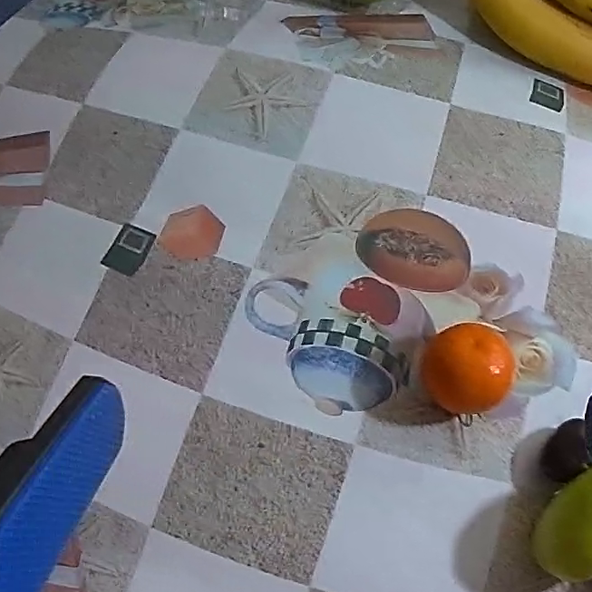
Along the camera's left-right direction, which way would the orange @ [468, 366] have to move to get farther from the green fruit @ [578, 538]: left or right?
Left
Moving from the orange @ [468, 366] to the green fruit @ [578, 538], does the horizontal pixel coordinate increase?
Yes
